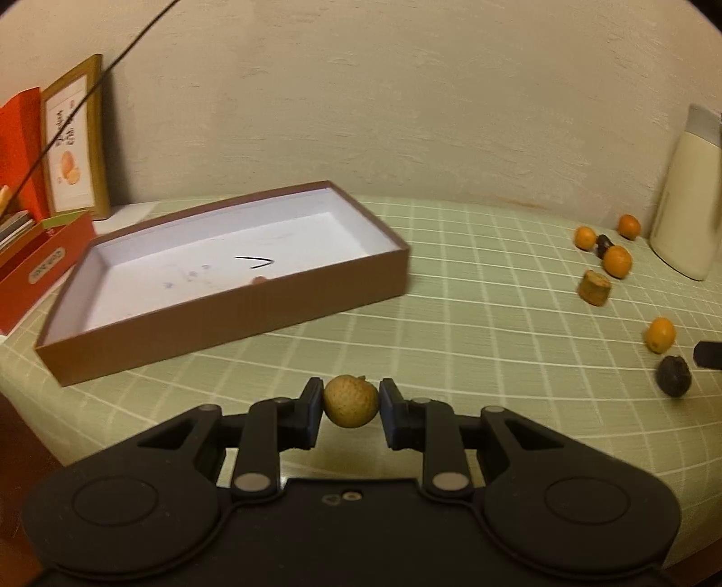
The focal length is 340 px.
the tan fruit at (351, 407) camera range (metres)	0.132
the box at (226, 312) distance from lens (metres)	0.233
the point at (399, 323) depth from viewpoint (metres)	0.264
